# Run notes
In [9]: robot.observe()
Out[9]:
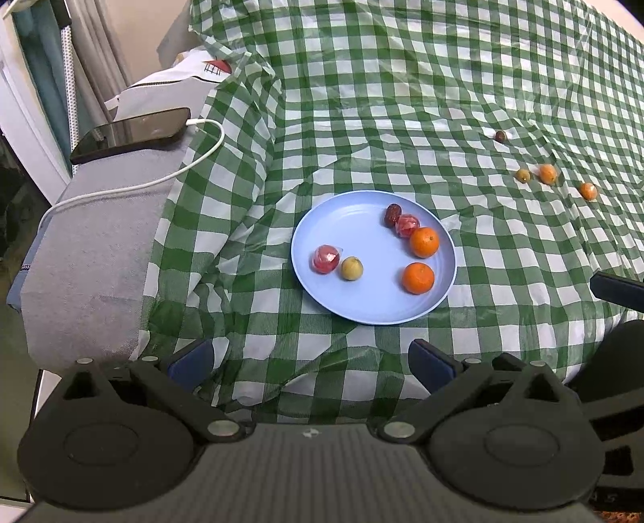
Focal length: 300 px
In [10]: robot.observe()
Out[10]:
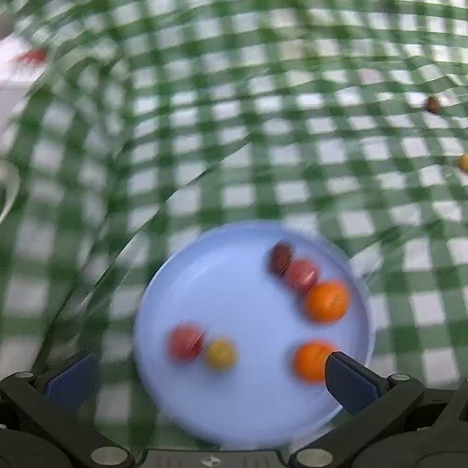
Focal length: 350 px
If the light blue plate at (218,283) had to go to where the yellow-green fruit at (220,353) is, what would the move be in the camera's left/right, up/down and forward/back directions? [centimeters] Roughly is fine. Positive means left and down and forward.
+0, +5, -5

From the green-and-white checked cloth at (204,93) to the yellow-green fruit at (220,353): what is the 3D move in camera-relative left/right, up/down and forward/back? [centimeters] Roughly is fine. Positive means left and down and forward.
-2, +34, -22

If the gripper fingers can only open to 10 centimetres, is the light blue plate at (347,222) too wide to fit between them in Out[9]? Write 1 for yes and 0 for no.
1

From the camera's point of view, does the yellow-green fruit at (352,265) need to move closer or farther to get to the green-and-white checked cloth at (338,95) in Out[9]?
farther

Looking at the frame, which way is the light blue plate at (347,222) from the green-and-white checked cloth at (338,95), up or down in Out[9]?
down

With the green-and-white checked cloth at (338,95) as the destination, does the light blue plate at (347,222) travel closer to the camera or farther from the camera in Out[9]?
farther

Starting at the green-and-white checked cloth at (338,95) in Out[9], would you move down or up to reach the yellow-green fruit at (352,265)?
down

